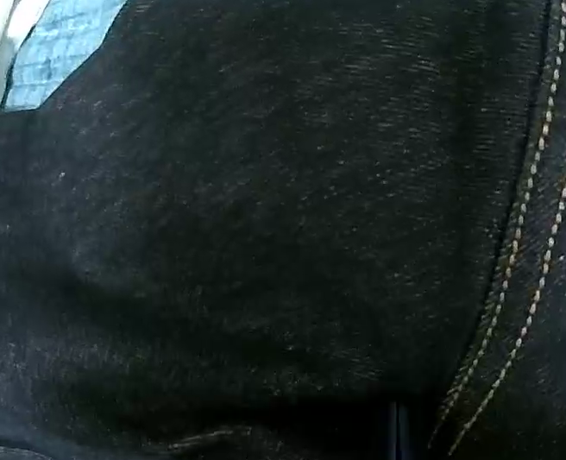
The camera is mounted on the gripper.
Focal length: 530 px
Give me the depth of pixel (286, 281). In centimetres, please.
Approximately 11.1 centimetres.

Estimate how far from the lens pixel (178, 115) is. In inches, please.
Approximately 4.7 inches.

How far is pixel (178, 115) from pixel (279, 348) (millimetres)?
Approximately 57 millimetres.

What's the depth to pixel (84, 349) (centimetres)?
Approximately 12.8 centimetres.

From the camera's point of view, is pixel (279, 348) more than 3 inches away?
Yes.

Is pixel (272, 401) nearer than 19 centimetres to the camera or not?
Yes.

